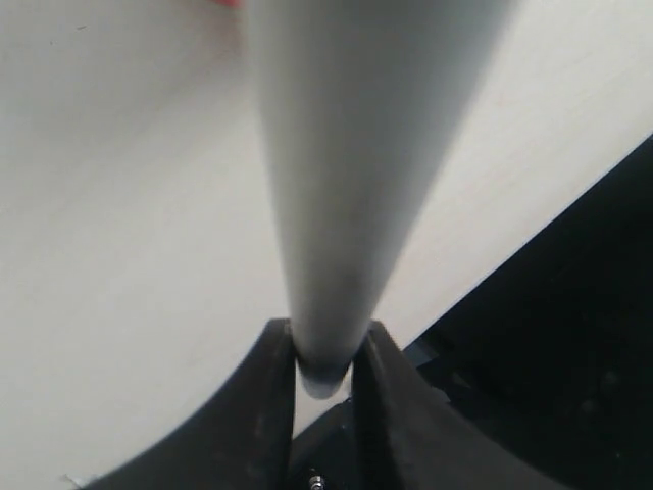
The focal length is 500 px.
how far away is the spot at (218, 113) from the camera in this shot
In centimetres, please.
27.6
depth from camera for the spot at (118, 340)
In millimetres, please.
290
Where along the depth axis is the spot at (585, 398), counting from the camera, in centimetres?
38.5
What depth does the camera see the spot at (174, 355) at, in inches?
11.6
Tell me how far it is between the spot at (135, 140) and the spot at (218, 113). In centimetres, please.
4.8
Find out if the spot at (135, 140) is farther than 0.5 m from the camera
no
